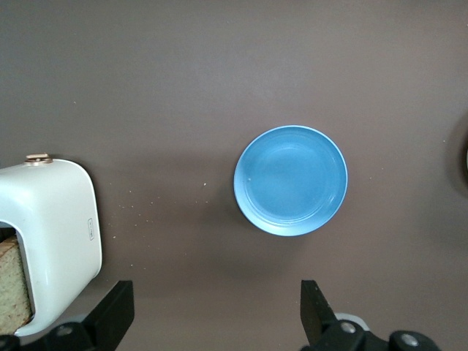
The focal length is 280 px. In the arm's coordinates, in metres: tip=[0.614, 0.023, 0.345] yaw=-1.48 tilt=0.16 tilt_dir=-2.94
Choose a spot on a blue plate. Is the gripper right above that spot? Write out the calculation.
Blue plate: at (291, 173)
Going straight down, the gripper lands at: (226, 164)
Offset right in the image: about 0.116 m
Offset up in the image: about -0.019 m
Image right, in the arm's axes = (cos(yaw), sin(yaw)) = (cos(-1.48), sin(-1.48)) = (0.091, -0.996)
Image up, in the arm's axes = (-sin(yaw), cos(yaw)) = (0.996, 0.091)
Move = offset right * image right + offset up * image up = 0.116 * (0.091, -0.996) + (-0.019) * (0.996, 0.091) = (-0.008, -0.117) m
Target = tip + move = (0.614, 0.023) + (-0.008, -0.117) = (0.606, -0.094) m
Distance to move = sqrt((-0.008)^2 + (-0.117)^2) = 0.117 m
Lined up (within 0.02 m)? 0.117 >= 0.02, so no
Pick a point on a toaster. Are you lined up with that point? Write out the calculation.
Toaster: at (47, 197)
Going straight down, the gripper lands at: (226, 164)
Offset right in the image: about -0.238 m
Offset up in the image: about -0.011 m
Image right, in the arm's axes = (cos(yaw), sin(yaw)) = (cos(-1.48), sin(-1.48)) = (0.091, -0.996)
Image up, in the arm's axes = (-sin(yaw), cos(yaw)) = (0.996, 0.091)
Move = offset right * image right + offset up * image up = -0.238 * (0.091, -0.996) + (-0.011) * (0.996, 0.091) = (-0.033, 0.236) m
Target = tip + move = (0.614, 0.023) + (-0.033, 0.236) = (0.581, 0.259) m
Distance to move = sqrt((-0.033)^2 + 0.236^2) = 0.238 m
Lined up (within 0.02 m)? 0.238 >= 0.02, so no
